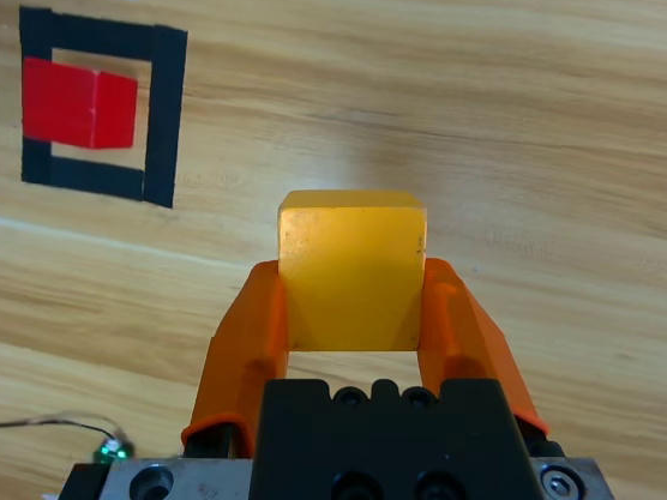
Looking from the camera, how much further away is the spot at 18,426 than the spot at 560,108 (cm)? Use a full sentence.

The distance from the camera to the spot at 18,426 minus the distance to the spot at 560,108 comes out to 9.7 centimeters.

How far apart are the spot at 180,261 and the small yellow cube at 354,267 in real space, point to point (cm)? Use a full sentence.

The distance from the spot at 180,261 to the small yellow cube at 354,267 is 19.4 centimeters.

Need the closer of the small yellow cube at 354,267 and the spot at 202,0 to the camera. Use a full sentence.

Between the small yellow cube at 354,267 and the spot at 202,0, the lens is nearest to the small yellow cube at 354,267.

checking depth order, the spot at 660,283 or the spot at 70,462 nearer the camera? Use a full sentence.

Of the spot at 660,283 and the spot at 70,462, the lower depth value goes to the spot at 660,283.

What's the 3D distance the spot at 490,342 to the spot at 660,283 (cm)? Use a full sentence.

The vector from the spot at 490,342 to the spot at 660,283 has a length of 21.7 centimeters.

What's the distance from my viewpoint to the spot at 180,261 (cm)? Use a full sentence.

The range from the camera to the spot at 180,261 is 29.6 centimeters.

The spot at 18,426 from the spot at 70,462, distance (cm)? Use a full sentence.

Measured in 3D, the distance from the spot at 18,426 to the spot at 70,462 is 4.6 centimeters.

